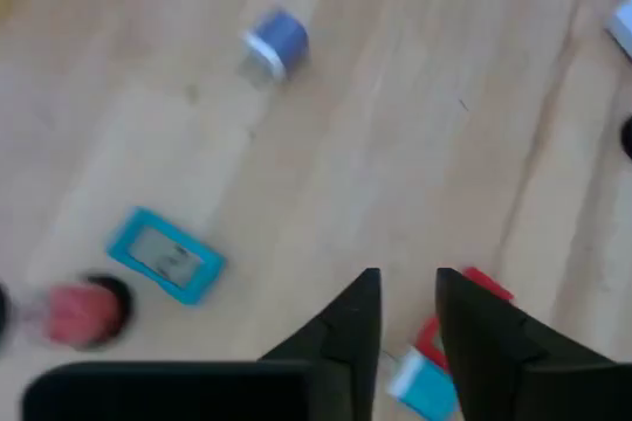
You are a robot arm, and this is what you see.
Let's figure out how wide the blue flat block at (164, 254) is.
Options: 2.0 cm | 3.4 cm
3.4 cm
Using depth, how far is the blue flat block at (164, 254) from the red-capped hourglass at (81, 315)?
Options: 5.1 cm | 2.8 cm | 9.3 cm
5.1 cm
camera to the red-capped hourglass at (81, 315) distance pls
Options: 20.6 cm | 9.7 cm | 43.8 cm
20.6 cm
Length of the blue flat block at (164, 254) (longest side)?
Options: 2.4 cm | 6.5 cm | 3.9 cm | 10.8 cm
6.5 cm
